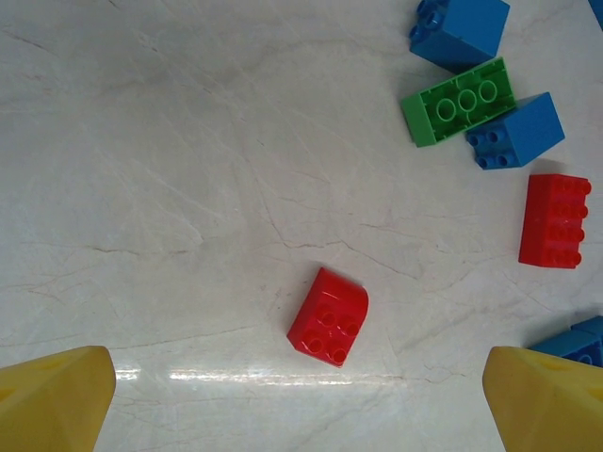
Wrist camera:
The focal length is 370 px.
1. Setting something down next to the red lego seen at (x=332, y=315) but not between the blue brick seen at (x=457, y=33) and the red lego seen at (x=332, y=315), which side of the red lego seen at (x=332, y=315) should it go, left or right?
left
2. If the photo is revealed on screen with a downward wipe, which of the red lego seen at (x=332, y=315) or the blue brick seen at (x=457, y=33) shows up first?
the blue brick
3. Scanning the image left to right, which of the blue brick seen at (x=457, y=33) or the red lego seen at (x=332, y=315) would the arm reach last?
the blue brick
